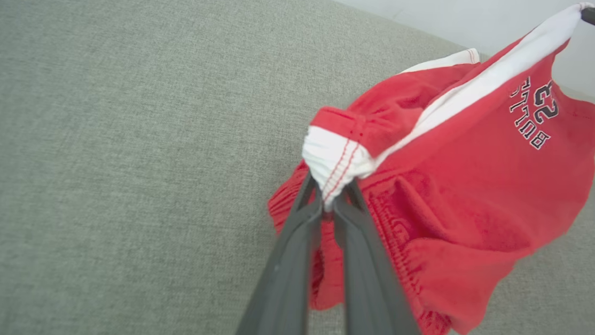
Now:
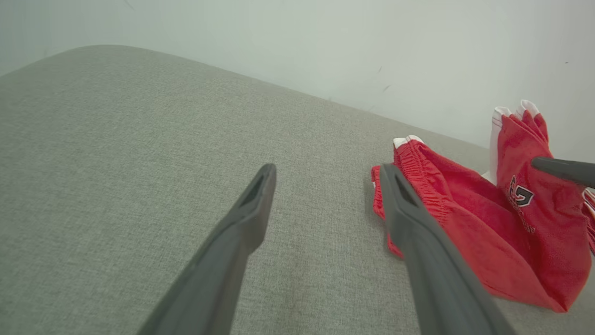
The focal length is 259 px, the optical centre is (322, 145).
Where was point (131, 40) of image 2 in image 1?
out of view
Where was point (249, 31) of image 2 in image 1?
out of view
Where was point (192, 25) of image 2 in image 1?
out of view
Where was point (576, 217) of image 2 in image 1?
moved
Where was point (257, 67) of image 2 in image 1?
out of view
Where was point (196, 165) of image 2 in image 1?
[160, 184]
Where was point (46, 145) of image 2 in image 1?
out of view
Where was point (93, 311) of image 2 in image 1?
out of view
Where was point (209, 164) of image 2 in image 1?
[183, 180]
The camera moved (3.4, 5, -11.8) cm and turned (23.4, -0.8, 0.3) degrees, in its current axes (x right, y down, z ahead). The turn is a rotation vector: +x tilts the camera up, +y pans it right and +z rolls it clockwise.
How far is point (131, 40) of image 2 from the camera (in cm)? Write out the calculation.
Match in image 1: out of view, so can't triangulate
Depth ≈ 51.8 cm
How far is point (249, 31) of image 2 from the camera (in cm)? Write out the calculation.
Match in image 1: out of view, so can't triangulate
Depth ≈ 51.5 cm
